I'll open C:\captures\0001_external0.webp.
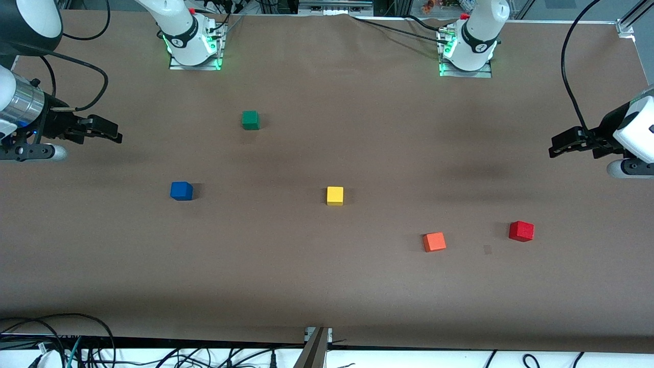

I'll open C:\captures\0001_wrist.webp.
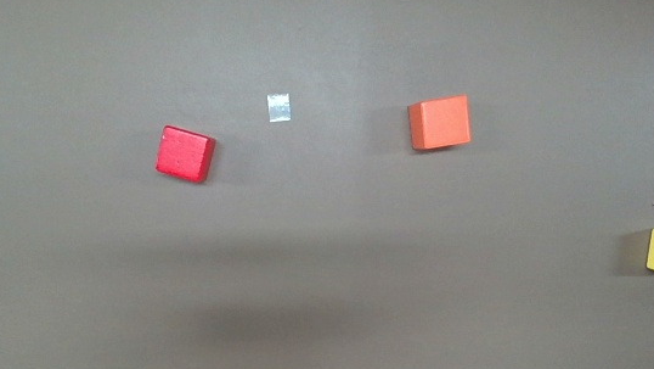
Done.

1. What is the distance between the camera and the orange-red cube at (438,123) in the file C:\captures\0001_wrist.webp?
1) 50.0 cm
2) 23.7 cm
1
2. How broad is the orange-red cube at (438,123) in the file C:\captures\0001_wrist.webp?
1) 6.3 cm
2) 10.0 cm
1
